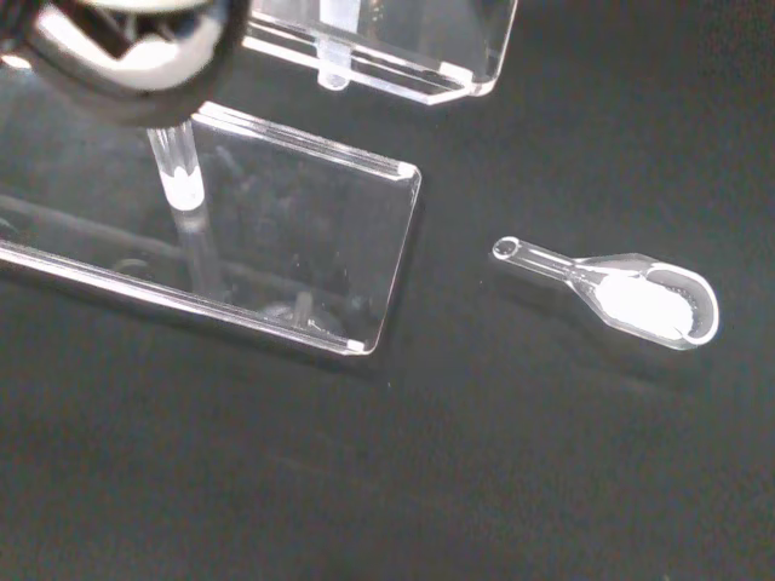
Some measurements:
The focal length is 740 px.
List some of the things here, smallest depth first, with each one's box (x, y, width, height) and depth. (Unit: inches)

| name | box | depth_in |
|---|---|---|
| clear plastic container | [243, 0, 274, 105] | 6.2 |
| clear plastic container | [0, 59, 420, 297] | 13.1 |
| clear plastic scoop | [492, 237, 227, 113] | 13.7 |

